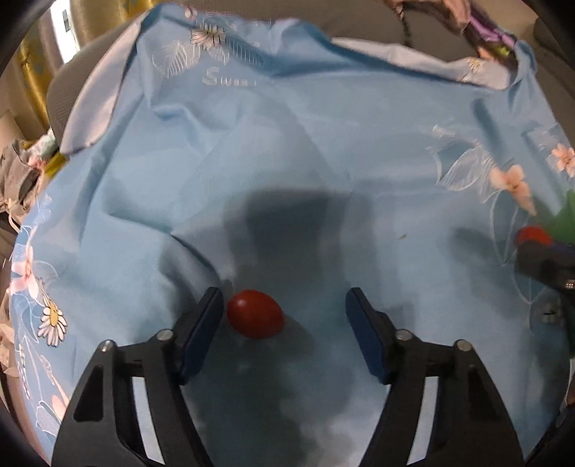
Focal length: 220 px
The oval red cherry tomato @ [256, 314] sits 0.103 metres from the camera.
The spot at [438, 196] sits 0.145 metres from the camera.
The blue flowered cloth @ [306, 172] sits 0.130 metres from the camera.
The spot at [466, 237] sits 0.139 metres from the camera.
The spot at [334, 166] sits 0.140 metres from the camera.
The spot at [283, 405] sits 0.094 metres from the camera.
